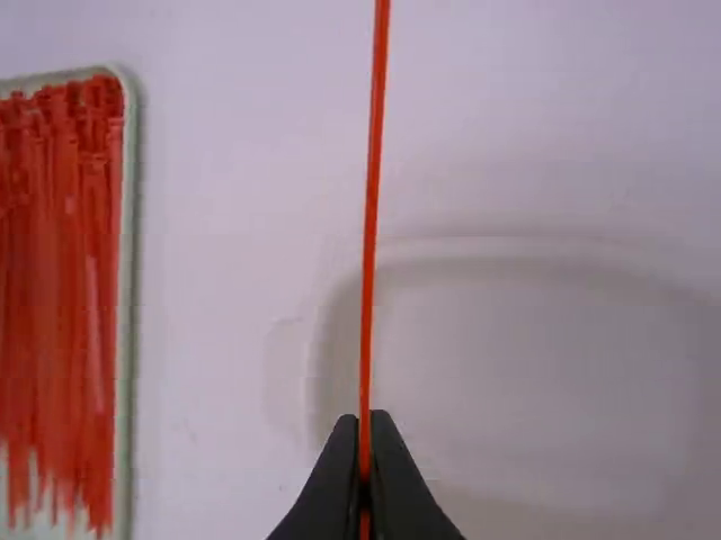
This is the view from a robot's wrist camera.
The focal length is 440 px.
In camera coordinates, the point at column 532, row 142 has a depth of 22.4 centimeters.
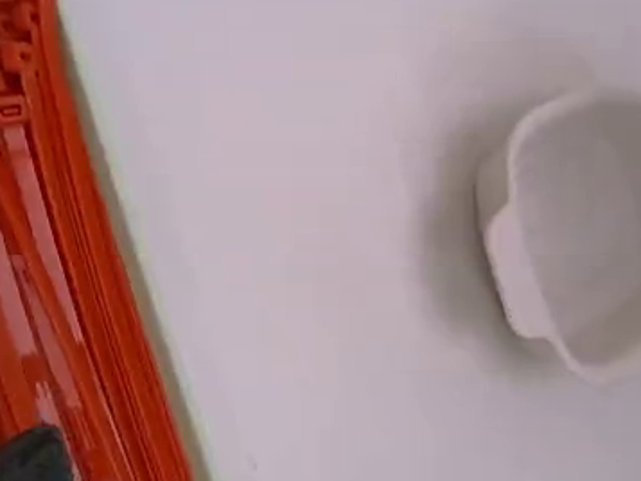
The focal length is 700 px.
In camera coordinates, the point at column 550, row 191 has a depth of 39.9 centimeters.
